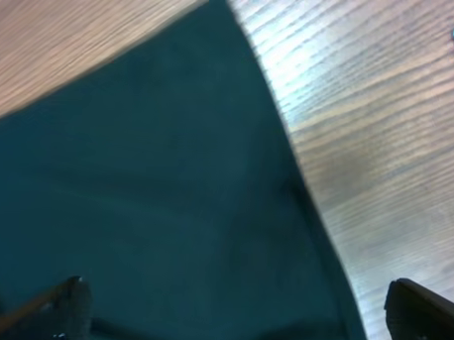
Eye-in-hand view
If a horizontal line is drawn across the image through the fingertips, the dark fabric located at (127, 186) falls above it.
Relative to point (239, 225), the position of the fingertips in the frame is lower.
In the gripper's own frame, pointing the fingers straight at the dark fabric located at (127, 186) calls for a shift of 0.105 meters to the left and 0.062 meters down.
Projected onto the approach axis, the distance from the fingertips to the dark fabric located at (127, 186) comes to 0.197 meters.
